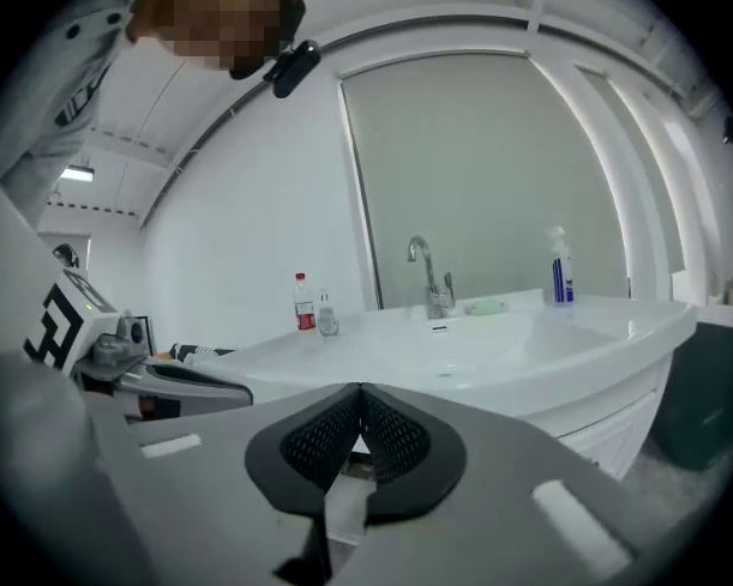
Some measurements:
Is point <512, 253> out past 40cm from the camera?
Yes.
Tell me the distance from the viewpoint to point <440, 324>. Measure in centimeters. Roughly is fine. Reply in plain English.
Approximately 52cm.
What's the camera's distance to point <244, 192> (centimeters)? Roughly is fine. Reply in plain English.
Roughly 93cm.
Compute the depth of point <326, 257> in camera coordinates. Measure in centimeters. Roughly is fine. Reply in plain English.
Somewhere near 77cm.
